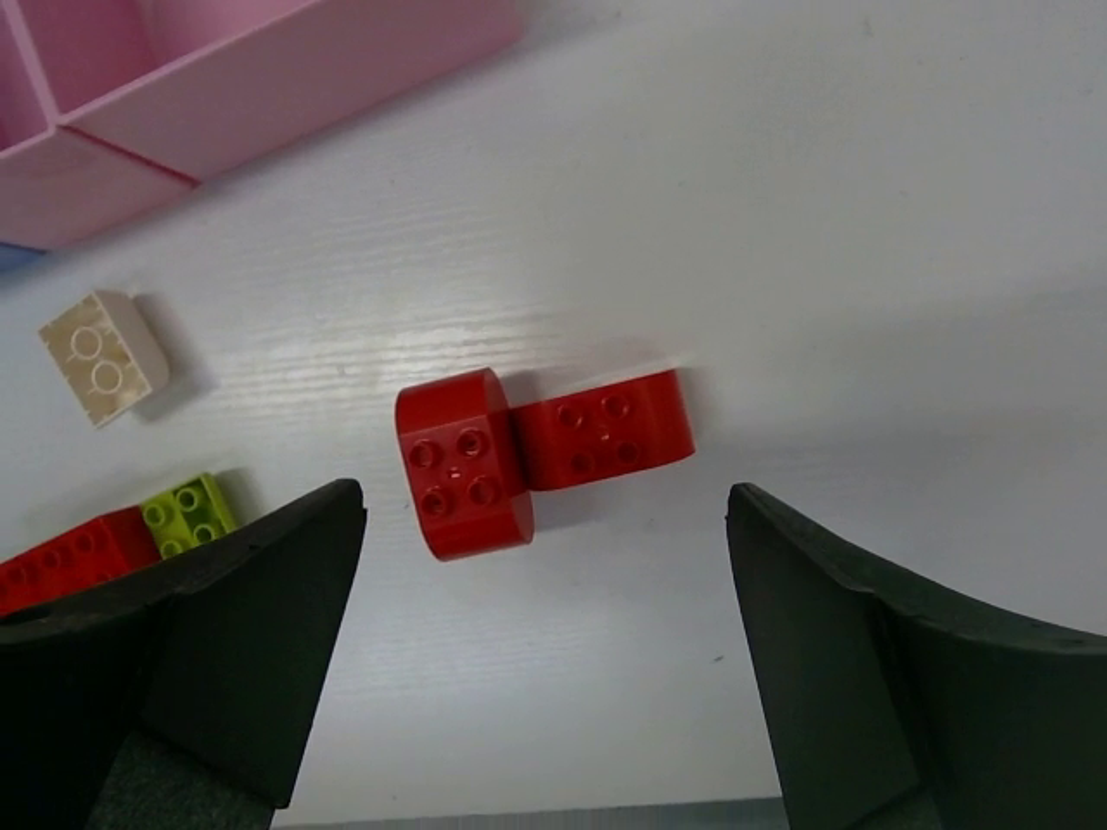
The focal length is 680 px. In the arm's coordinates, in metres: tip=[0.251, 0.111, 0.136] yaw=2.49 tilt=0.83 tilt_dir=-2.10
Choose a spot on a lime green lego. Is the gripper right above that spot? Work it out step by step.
Lime green lego: at (185, 517)
Spot straight below the gripper: (585, 456)
Gap right in the image ≈ -0.164 m
Gap up in the image ≈ -0.031 m
Image right, in the arm's axes = (cos(yaw), sin(yaw)) = (cos(2.49), sin(2.49)) = (-0.795, 0.606)
Image up, in the arm's axes = (-sin(yaw), cos(yaw)) = (-0.606, -0.795)
Move = gap right × image right + gap up × image up = -0.164 × (-0.795, 0.606) + (-0.031) × (-0.606, -0.795) = (0.149, -0.075) m
Target = tip + move = (0.251, 0.111) + (0.149, -0.075) = (0.400, 0.036) m
Length of the move = √(0.149² + (-0.075)²) = 0.167 m
Lined up (within 0.02 m)? 0.167 ≥ 0.02, so no
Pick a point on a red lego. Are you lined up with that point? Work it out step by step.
Red lego: at (474, 509)
Spot straight below the gripper: (585, 456)
Gap right in the image ≈ -0.034 m
Gap up in the image ≈ -0.017 m
Image right, in the arm's axes = (cos(yaw), sin(yaw)) = (cos(2.49), sin(2.49)) = (-0.795, 0.606)
Image up, in the arm's axes = (-sin(yaw), cos(yaw)) = (-0.606, -0.795)
Move = gap right × image right + gap up × image up = -0.034 × (-0.795, 0.606) + (-0.017) × (-0.606, -0.795) = (0.037, -0.007) m
Target = tip + move = (0.251, 0.111) + (0.037, -0.007) = (0.288, 0.104) m
Length of the move = √(0.037² + (-0.007)²) = 0.038 m
Lined up (within 0.02 m)? 0.038 ≥ 0.02, so no
